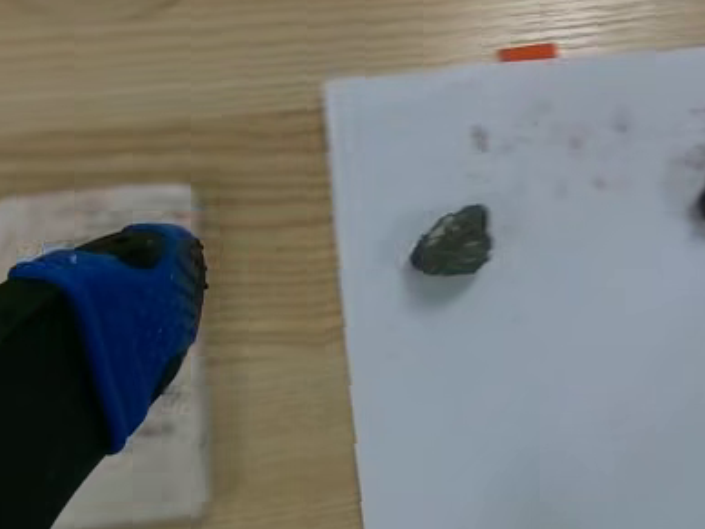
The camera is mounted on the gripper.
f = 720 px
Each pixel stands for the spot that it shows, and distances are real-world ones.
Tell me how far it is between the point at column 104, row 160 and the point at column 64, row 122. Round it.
about 2 cm
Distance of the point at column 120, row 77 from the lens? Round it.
about 25 cm
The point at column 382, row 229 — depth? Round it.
about 24 cm
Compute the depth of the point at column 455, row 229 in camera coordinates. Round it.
about 22 cm
